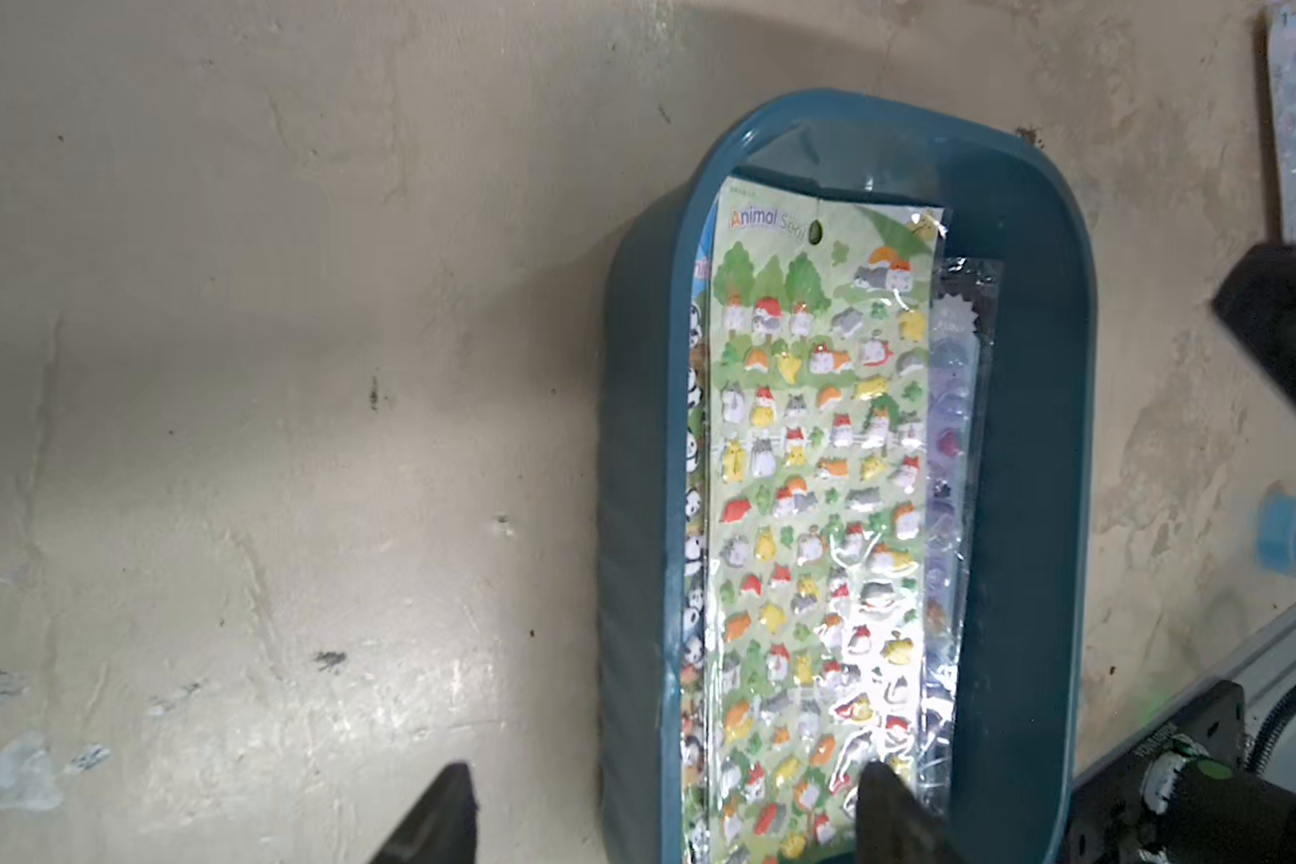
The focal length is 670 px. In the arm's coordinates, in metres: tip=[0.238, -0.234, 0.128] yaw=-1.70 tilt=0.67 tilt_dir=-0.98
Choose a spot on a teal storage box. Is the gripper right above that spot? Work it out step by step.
Teal storage box: pixel (825, 144)
Spot straight below the gripper: (474, 583)
Gap right in the picture: about 0.084 m
Gap up in the picture: about 0.114 m
Picture right, in the arm's axes = (cos(yaw), sin(yaw)) = (cos(-1.70), sin(-1.70)) = (-0.129, -0.992)
Picture up, in the arm's axes = (-sin(yaw), cos(yaw)) = (0.992, -0.129)
Move = gap right * picture right + gap up * picture up = 0.084 * (-0.129, -0.992) + 0.114 * (0.992, -0.129) = (0.102, -0.098) m
Target = tip + move = (0.238, -0.234) + (0.102, -0.098) = (0.340, -0.332) m
Distance to move = sqrt(0.102^2 + (-0.098)^2) = 0.141 m
Lined up (within 0.02 m)? 0.141 >= 0.02, so no
